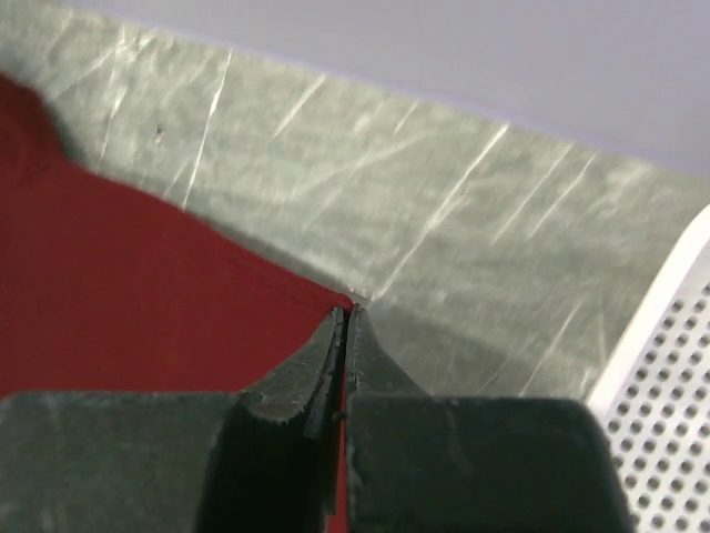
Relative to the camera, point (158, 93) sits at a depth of 15 inches.
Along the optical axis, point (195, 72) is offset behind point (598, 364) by 4 inches.
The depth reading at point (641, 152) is 11 inches.
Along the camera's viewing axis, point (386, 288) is 12 inches out.
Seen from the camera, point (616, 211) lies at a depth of 11 inches.
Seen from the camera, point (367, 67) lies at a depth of 14 inches.
